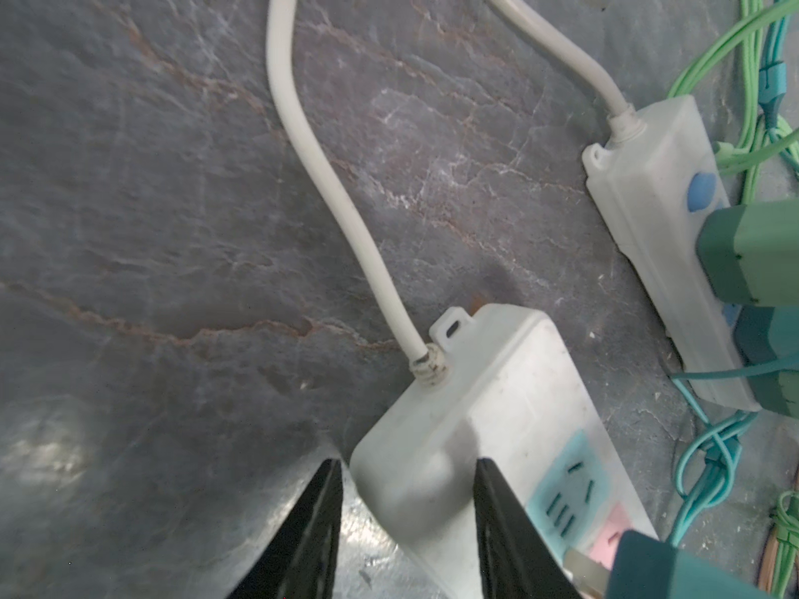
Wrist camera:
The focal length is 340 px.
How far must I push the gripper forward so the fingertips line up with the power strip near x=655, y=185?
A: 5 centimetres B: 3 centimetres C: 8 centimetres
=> C
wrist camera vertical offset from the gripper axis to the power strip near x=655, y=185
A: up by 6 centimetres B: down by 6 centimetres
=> A
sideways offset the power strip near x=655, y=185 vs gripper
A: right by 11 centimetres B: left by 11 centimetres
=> A
